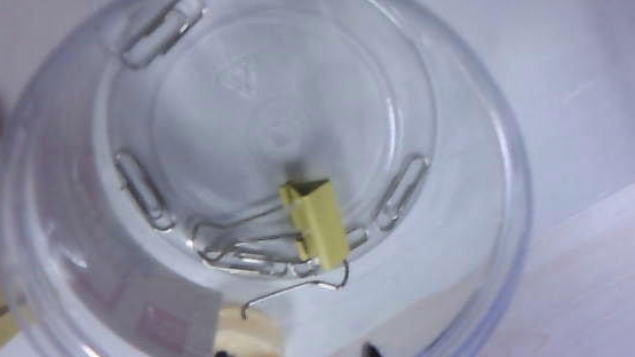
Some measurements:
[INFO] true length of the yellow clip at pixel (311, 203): 2.7 centimeters
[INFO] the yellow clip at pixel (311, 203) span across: 1.3 centimeters
